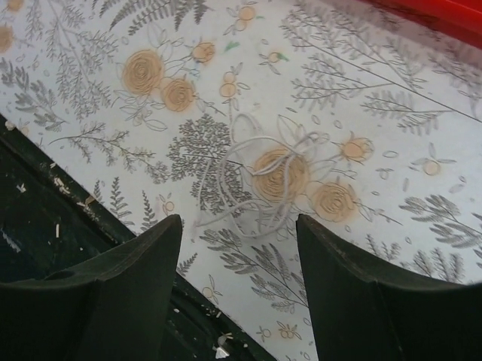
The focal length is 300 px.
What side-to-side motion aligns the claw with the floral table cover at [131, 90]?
Left by 9.3 cm
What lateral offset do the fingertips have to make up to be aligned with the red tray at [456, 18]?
Right by 12.0 cm
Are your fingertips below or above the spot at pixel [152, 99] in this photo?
Below
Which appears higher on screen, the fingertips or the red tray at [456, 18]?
The red tray at [456, 18]
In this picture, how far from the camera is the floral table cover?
25.2 cm
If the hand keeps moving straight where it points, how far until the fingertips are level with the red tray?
9.4 cm
